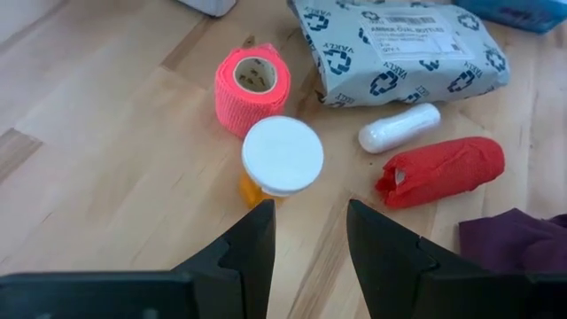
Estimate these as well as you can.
(1) If the grey-white printed packet at <399, 48> and the white-capped orange bottle at <282, 154> got mixed up and traded places, where would the grey-white printed packet at <399, 48> sit relative to the white-capped orange bottle at <282, 154> afterward, right or left?
Solution: Left
(2) An arrow in the image starts at the grey-white printed packet at <399, 48> and ends at the pink tape roll at <252, 89>. Ignoring vertical movement, which way does it point, right or left?
Solution: Left
(3) If the gripper closed right now aiming at the small white roll at <399, 128>, on which side of the gripper, from the camera's view, would the small white roll at <399, 128> be left behind, right or left?
Solution: Right
(4) Suppose a coordinate system puts the small white roll at <399, 128> at a lower x than the white-capped orange bottle at <282, 154>. Toward which image side, right or left, does x increase?
Solution: Left
(5) Suppose a person claims the white-capped orange bottle at <282, 154> is farther from the lens than the grey-white printed packet at <399, 48>. Is that person right or wrong?
Solution: Wrong
(6) If a zoomed-in crop is centered on the red roll at <440, 171> and I want it on the pink tape roll at <252, 89> instead, which way do I slide the crop, left or right?
Solution: Left
